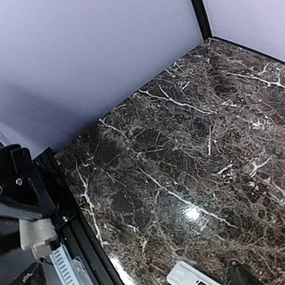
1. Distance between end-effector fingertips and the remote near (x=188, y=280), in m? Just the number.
0.371
